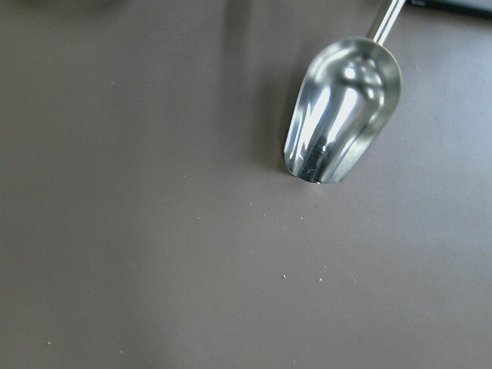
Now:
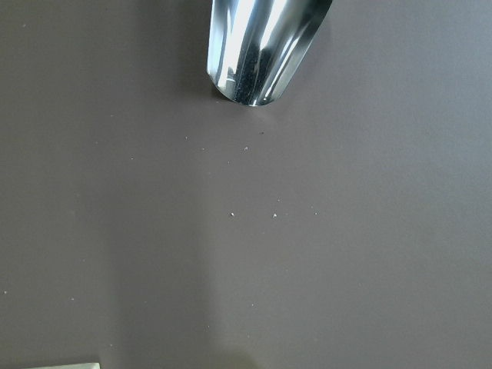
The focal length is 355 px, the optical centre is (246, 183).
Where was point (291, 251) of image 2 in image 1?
[331, 313]
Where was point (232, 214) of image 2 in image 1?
[284, 276]
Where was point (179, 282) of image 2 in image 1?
[229, 337]
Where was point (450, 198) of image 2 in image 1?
[457, 275]
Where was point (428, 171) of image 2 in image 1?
[442, 250]
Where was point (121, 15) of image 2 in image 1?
[206, 89]
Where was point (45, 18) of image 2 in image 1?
[134, 79]
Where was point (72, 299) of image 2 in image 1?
[122, 351]
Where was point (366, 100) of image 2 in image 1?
[400, 188]
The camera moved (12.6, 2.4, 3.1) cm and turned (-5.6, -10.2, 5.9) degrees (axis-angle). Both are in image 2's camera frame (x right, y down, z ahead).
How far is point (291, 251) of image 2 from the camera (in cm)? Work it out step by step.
Same point in image 1: (331, 313)
Lens distortion: small
Corrected for the turn = (331, 313) rotated by (5.6, 10.2, -5.9) degrees = (410, 269)
Shift in x = 410 - 291 = 119 px
Pixels from centre = 410 - 246 = 164 px
Depth = (focal length * move right - pixels from centre * move ahead) / shift = (355 * 12.6 - 164 * 3.1) / 119 = (4473 - 508.4) / 119 = 3964.6 / 119 = 33.3 cm
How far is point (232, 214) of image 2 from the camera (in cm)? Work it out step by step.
Same point in image 1: (284, 276)
Lens distortion: small
Corrected for the turn = (284, 276) rotated by (5.6, 10.2, -5.9) degrees = (356, 235)
Shift in x = 356 - 232 = 124 px
Pixels from centre = 356 - 246 = 110 px
Depth = (focal length * move right - pixels from centre * move ahead) / shift = (355 * 12.6 - 110 * 3.1) / 124 = (4473 - 341) / 124 = 4132 / 124 = 33.3 cm
